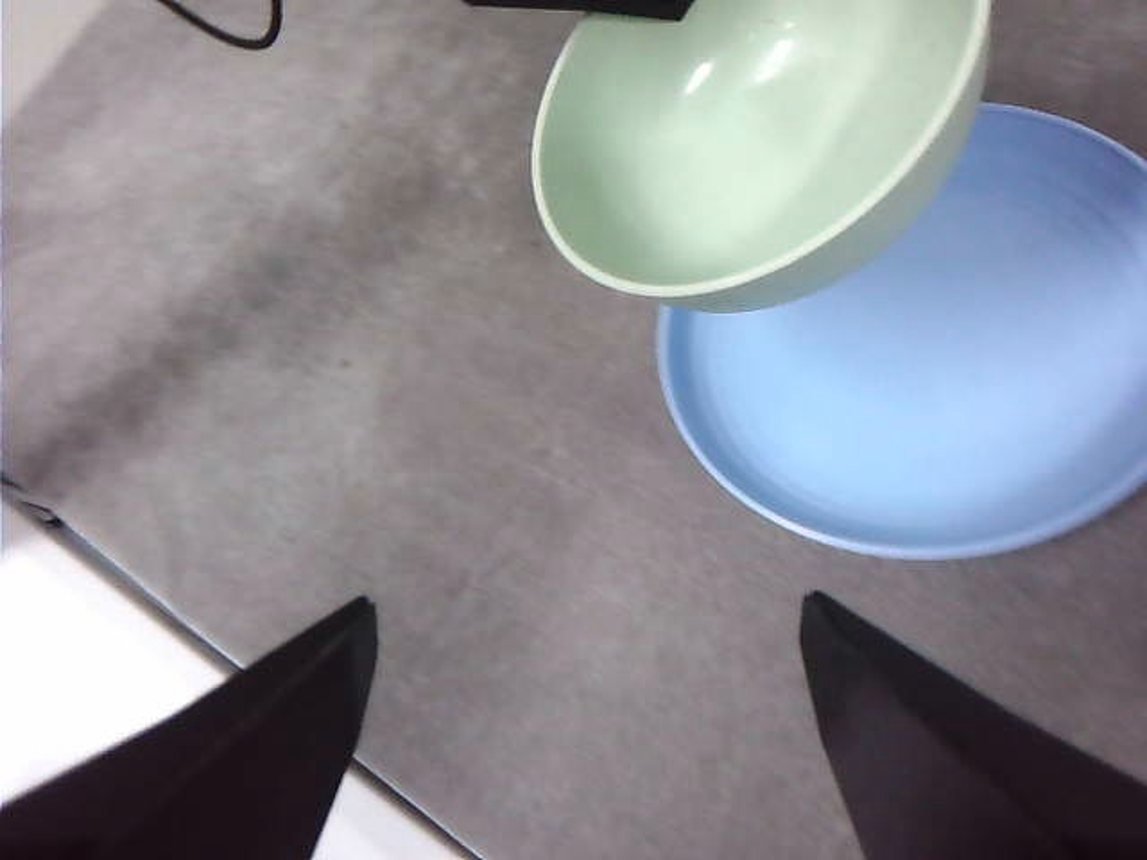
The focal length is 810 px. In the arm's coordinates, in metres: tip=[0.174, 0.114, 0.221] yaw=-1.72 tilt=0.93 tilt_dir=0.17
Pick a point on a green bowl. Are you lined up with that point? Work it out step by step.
Green bowl: at (753, 146)
Where the gripper would land if it went straight down: (804, 760)
Offset right in the picture ≈ 0.021 m (as if seen from straight overhead; perspective puts the point's pixel left of the landing spot)
Offset up in the picture ≈ 0.188 m
Picture right, in the arm's axes = (cos(yaw), sin(yaw)) = (cos(-1.72), sin(-1.72)) = (-0.149, -0.989)
Picture up, in the arm's axes = (-sin(yaw), cos(yaw)) = (0.989, -0.149)
Move = offset right · picture right + offset up · picture up = 0.021 · (-0.149, -0.989) + 0.188 · (0.989, -0.149) = (0.183, -0.049) m
New position = tip + move = (0.174, 0.114) + (0.183, -0.049) = (0.357, 0.065) m
Length of the move = √(0.183² + (-0.049)²) = 0.189 m
Lined up (within 0.02 m)? 0.189 ≥ 0.02, so no
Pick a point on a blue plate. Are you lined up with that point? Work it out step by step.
Blue plate: at (932, 377)
Where the gripper would land if it went straight down: (804, 760)
Offset right in the picture ≈ 0.068 m
Offset up in the picture ≈ 0.141 m
Picture right, in the arm's axes = (cos(yaw), sin(yaw)) = (cos(-1.72), sin(-1.72)) = (-0.149, -0.989)
Picture up, in the arm's axes = (-sin(yaw), cos(yaw)) = (0.989, -0.149)
Move = offset right · picture right + offset up · picture up = 0.068 · (-0.149, -0.989) + 0.141 · (0.989, -0.149) = (0.129, -0.088) m
New position = tip + move = (0.174, 0.114) + (0.129, -0.088) = (0.303, 0.026) m
Length of the move = √(0.129² + (-0.088)²) = 0.156 m
Lined up (within 0.02 m)? 0.156 ≥ 0.02, so no
